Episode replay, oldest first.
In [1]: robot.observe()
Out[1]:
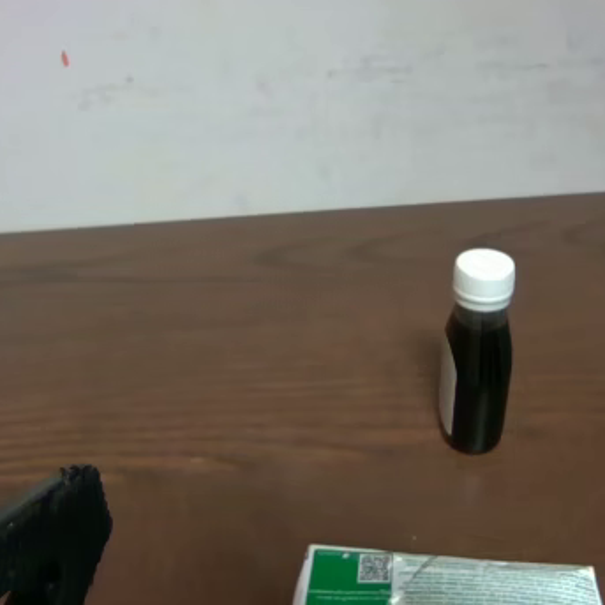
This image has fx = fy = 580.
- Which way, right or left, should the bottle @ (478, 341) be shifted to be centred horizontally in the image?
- left
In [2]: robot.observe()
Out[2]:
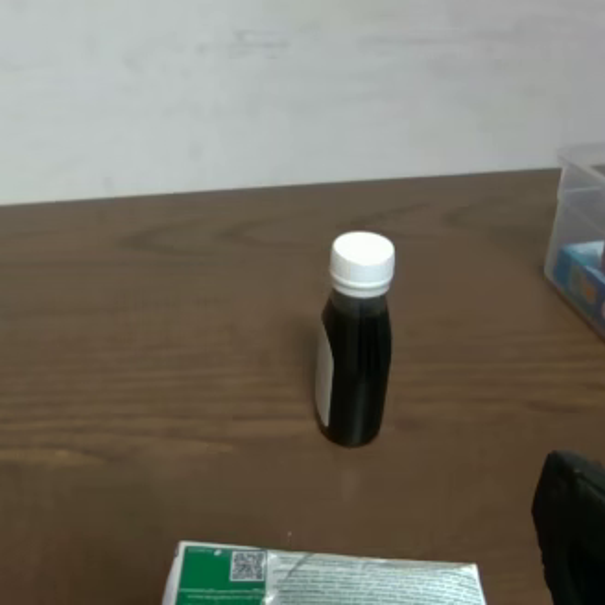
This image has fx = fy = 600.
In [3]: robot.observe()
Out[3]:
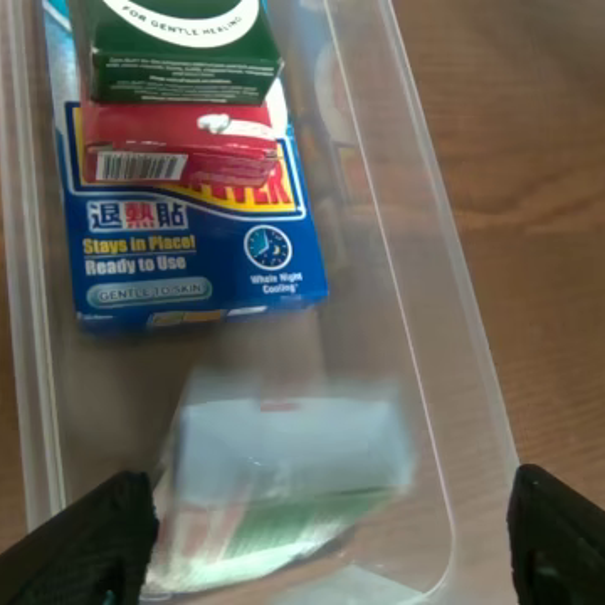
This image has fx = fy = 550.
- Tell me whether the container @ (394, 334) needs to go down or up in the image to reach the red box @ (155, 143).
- up
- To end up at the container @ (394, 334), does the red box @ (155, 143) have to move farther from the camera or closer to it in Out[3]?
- farther
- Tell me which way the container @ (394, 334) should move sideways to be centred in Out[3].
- left
